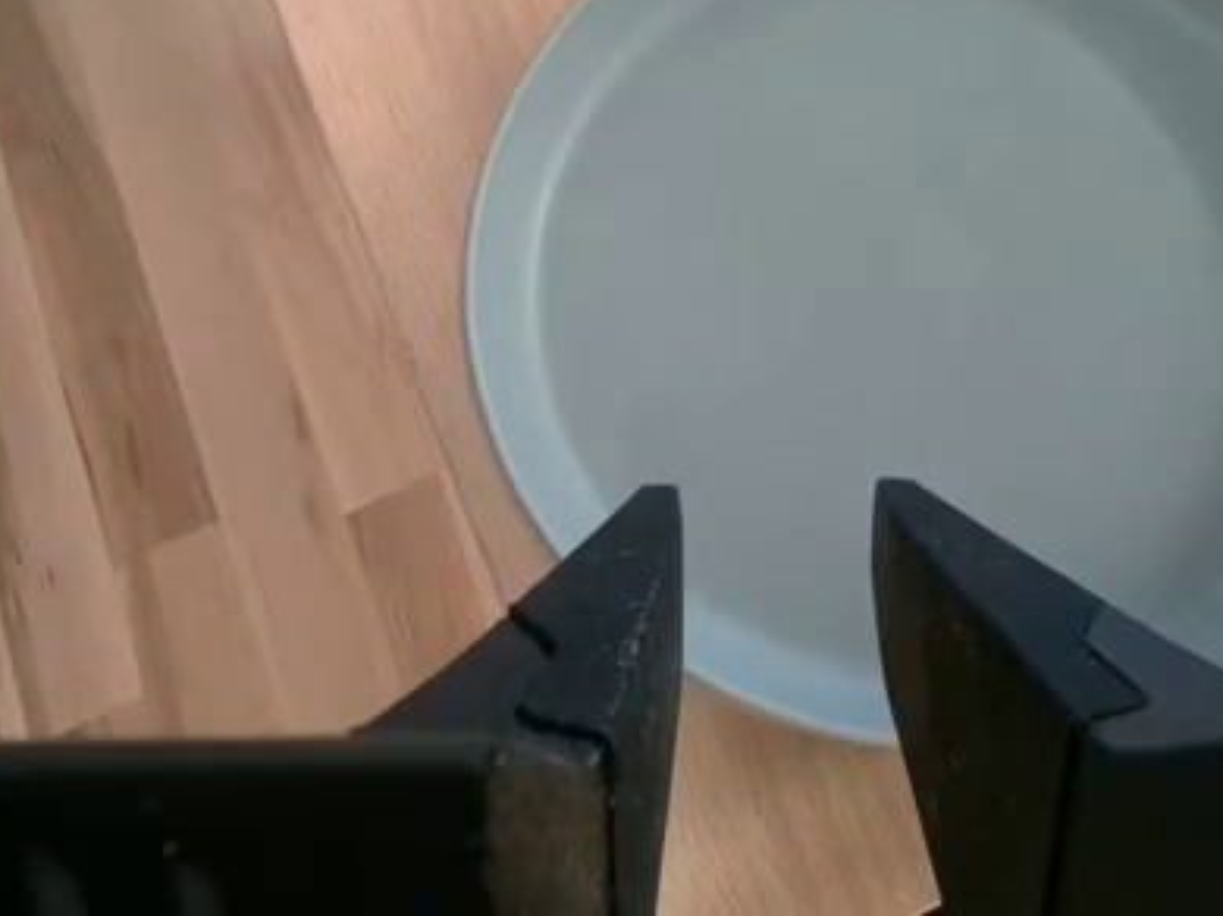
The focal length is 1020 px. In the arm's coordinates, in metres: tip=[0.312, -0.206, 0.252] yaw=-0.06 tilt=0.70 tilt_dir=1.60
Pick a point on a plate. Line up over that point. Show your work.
Plate: at (961, 196)
Spot straight below the gripper: (774, 611)
Error right in the picture ≈ 0.043 m
Error up in the picture ≈ 0.088 m
Picture right, in the arm's axes = (cos(yaw), sin(yaw)) = (cos(-0.06), sin(-0.06)) = (0.998, -0.060)
Picture up, in the arm's axes = (-sin(yaw), cos(yaw)) = (0.060, 0.998)
Move = error right · picture right + error up · picture up = 0.043 · (0.998, -0.060) + 0.088 · (0.060, 0.998) = (0.048, 0.085) m
Goal = tip + move = (0.312, -0.206) + (0.048, 0.085) = (0.360, -0.121) m
Length of the move = √(0.048² + 0.085²) = 0.098 m
Lined up before moving (within 0.02 m)? 0.098 ≥ 0.02, so no
